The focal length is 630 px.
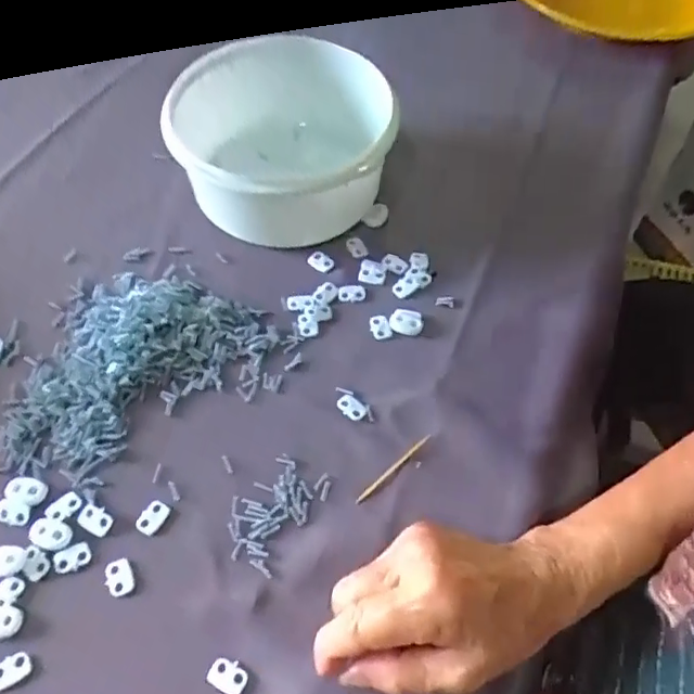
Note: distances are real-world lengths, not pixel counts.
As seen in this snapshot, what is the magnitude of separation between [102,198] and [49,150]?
59 millimetres

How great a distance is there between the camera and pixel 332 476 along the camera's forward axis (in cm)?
37.6

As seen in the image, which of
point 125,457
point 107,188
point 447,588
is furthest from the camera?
point 107,188

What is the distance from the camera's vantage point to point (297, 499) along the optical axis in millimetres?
366

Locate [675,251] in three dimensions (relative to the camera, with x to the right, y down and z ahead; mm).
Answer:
(536, -157, 1030)

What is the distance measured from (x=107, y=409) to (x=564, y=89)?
433mm

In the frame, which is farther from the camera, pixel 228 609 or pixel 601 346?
pixel 601 346

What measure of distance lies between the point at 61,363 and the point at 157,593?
0.159 meters

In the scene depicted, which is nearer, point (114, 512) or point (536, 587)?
point (536, 587)

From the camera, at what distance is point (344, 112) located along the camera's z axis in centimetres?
47.3

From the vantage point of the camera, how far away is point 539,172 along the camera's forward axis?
55.4 cm

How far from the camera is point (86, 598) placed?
1.099 feet

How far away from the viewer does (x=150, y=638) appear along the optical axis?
1.072 feet

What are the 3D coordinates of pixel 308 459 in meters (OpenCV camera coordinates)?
(-0.023, 0.068, 0.380)

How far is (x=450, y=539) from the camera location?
306 mm

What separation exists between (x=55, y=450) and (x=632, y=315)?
2.285 ft

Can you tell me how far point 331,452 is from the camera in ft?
1.258

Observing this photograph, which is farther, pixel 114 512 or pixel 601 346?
pixel 601 346

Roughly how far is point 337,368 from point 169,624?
0.580 ft

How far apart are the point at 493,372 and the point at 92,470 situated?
261mm

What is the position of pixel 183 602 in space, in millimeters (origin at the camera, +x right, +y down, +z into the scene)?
(-87, 136, 336)

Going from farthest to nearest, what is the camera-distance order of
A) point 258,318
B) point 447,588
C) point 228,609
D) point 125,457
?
point 258,318
point 125,457
point 228,609
point 447,588

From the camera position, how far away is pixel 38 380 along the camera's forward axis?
39.6 centimetres
